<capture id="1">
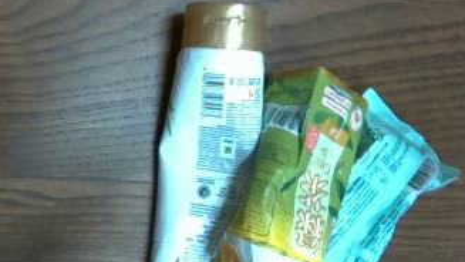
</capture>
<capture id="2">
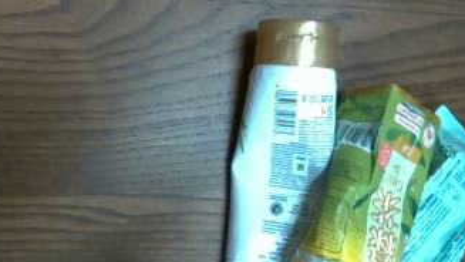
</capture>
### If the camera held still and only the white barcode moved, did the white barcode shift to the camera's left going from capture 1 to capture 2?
no

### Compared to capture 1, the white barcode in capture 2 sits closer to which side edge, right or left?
right

